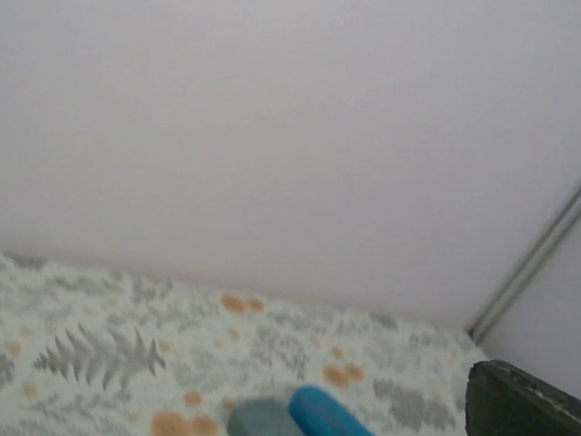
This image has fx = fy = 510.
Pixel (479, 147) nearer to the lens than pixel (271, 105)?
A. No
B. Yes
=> A
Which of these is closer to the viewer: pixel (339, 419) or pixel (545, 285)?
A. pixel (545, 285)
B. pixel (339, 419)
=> B
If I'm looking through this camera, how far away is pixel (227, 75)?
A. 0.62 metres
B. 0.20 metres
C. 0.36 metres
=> A
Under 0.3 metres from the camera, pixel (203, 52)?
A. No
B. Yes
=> A
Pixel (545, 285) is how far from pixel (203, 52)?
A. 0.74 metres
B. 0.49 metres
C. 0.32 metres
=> A
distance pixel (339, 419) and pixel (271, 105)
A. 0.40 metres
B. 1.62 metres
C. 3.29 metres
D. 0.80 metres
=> A
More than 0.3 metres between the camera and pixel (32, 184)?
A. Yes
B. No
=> A
